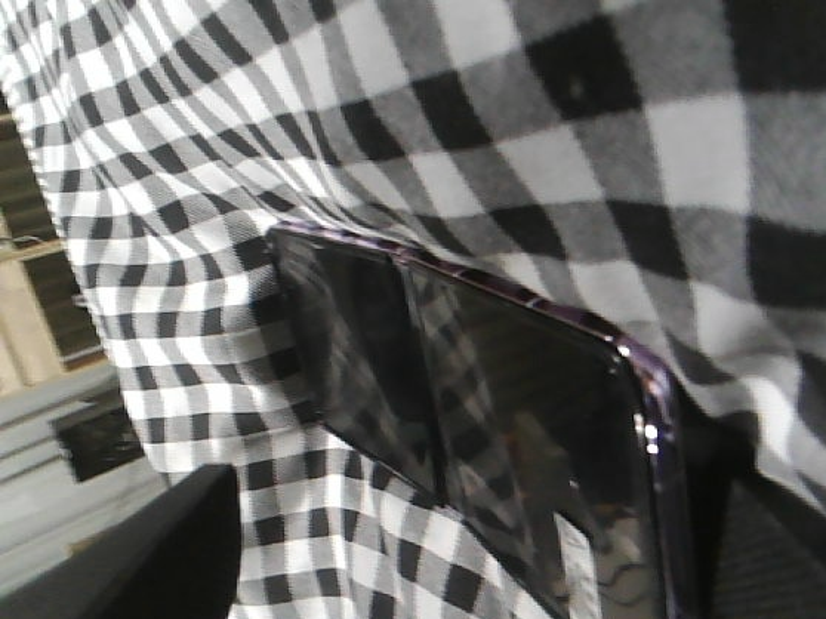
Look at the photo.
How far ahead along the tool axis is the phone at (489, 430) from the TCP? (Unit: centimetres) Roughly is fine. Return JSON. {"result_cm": 4}
